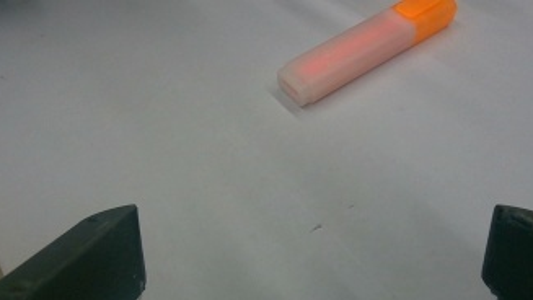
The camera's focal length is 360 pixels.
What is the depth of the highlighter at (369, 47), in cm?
20.8
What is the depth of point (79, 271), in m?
0.07
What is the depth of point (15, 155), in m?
0.19
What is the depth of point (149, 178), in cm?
17.6
